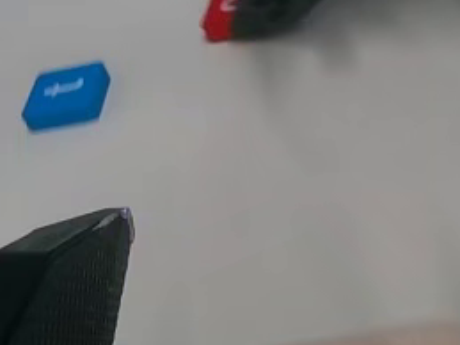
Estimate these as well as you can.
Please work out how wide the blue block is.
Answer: 35 millimetres
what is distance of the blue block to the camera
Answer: 291 millimetres
